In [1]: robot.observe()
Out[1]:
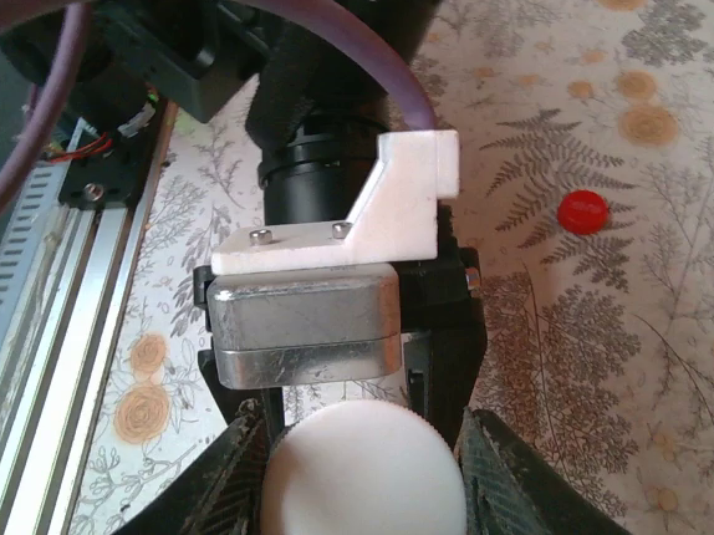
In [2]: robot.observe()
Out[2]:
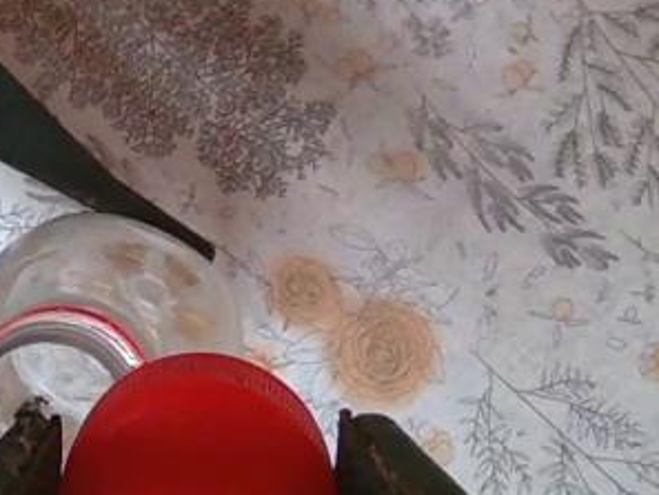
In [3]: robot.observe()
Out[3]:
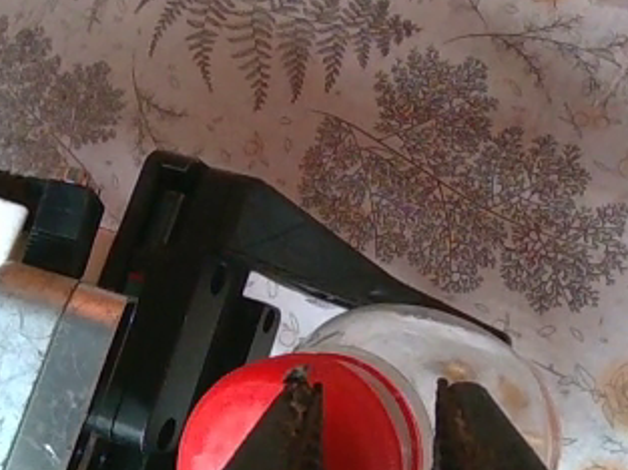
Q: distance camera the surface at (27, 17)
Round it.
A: About 45 centimetres.
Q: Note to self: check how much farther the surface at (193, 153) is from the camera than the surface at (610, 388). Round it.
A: About 8 centimetres.
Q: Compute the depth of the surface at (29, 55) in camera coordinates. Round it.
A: About 44 centimetres.
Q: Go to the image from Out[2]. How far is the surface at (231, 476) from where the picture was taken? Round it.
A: About 9 centimetres.
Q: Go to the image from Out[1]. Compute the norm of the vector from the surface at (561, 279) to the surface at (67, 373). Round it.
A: About 34 centimetres.
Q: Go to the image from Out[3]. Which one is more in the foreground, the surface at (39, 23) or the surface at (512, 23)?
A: The surface at (512, 23).
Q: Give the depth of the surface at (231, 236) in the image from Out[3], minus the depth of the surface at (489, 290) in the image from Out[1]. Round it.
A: -12 centimetres.
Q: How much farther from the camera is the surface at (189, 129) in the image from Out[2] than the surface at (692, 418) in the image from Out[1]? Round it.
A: 9 centimetres.
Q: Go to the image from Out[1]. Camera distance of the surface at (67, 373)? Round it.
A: About 34 centimetres.
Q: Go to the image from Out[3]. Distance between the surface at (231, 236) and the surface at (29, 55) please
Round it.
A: About 30 centimetres.
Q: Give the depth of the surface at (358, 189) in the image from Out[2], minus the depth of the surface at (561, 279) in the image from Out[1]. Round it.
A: 6 centimetres.
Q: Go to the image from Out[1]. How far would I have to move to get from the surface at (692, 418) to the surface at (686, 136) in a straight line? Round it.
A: About 20 centimetres.
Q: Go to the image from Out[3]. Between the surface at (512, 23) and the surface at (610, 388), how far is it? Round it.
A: About 17 centimetres.
